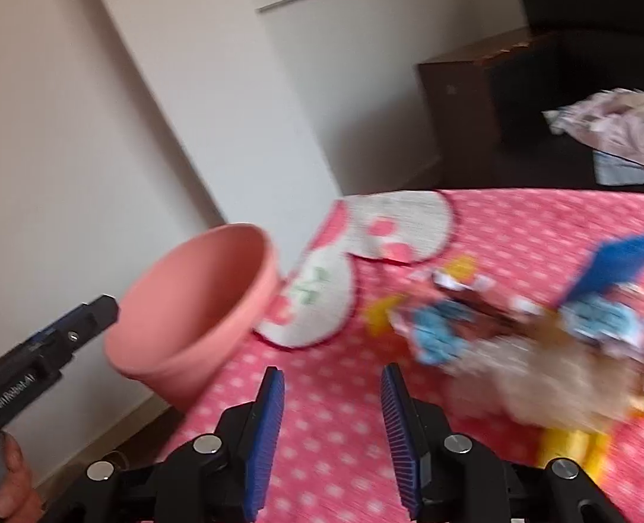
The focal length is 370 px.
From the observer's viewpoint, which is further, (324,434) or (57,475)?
(57,475)

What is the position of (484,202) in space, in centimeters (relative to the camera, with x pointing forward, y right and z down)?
(32.1, 15.4, -5.8)

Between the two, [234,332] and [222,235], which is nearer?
[234,332]

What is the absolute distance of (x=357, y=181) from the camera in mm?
1218

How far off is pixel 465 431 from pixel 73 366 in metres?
1.01

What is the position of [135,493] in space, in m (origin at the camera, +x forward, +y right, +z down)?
(0.061, -0.042, 0.051)

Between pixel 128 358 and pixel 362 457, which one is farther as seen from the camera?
pixel 128 358

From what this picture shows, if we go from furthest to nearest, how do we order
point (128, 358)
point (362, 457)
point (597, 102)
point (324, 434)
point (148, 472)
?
point (597, 102) > point (128, 358) > point (324, 434) > point (362, 457) > point (148, 472)

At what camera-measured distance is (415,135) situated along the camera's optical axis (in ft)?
4.16

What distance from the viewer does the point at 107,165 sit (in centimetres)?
71.5

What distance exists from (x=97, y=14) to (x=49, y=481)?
4.552 feet

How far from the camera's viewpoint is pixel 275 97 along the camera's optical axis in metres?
0.75

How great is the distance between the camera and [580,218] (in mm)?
256

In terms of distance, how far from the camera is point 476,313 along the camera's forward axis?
189mm

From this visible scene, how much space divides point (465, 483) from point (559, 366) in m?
0.10

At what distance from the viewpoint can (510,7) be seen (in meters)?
1.04

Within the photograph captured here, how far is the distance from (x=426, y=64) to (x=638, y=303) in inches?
28.79

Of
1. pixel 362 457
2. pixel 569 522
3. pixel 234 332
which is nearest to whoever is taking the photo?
pixel 569 522

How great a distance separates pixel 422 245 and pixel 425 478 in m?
0.27

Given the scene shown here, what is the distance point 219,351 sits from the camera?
29.5cm

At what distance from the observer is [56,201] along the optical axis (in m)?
0.68

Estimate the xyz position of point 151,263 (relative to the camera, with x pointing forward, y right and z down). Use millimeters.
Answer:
(850, -428, 1)

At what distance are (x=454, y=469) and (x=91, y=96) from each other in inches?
35.10
